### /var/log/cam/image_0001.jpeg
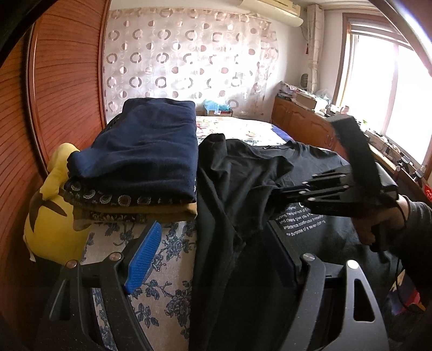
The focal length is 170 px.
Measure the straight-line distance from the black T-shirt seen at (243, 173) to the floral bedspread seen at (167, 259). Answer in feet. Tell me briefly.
That's roughly 0.6 feet.

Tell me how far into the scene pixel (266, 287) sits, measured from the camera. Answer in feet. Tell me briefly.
I'd estimate 0.4 feet.

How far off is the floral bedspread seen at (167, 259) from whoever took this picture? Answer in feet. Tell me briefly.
0.5 feet.

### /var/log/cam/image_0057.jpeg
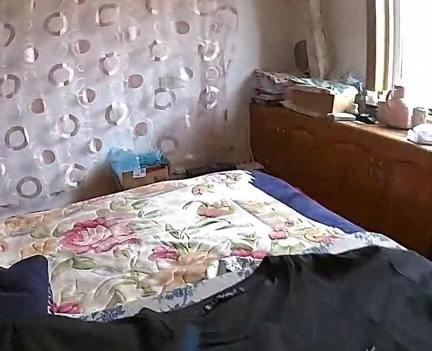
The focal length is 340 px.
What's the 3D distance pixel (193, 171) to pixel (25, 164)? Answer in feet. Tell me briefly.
~3.4 feet

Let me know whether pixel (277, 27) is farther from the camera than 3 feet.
Yes.

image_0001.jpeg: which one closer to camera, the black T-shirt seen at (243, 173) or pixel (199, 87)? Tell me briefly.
The black T-shirt seen at (243, 173) is closer.

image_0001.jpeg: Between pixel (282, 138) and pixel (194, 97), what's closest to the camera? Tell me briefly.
Pixel (282, 138), I think.

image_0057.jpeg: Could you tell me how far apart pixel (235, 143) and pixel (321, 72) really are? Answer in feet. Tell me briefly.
My estimate is 2.6 feet.

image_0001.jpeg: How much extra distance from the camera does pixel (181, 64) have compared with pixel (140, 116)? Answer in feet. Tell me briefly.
Roughly 4.2 feet.

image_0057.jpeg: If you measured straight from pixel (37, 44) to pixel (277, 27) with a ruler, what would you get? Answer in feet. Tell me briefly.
About 5.2 feet, straight-line.

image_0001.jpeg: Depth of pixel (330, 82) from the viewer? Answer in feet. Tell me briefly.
Somewhere near 4.6 feet.

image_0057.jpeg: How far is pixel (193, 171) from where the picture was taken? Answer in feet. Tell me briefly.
The depth is 7.1 feet.

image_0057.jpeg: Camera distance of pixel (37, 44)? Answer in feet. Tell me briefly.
The depth is 5.3 feet.

